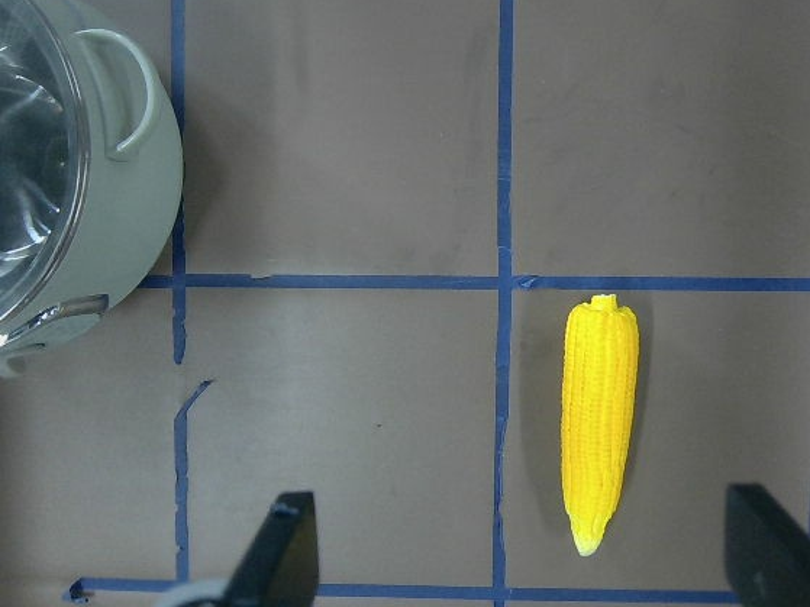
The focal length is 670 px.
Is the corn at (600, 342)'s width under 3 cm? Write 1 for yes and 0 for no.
0
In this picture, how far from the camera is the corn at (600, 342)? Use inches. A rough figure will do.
18 in
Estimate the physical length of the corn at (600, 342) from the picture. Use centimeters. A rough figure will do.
19 cm
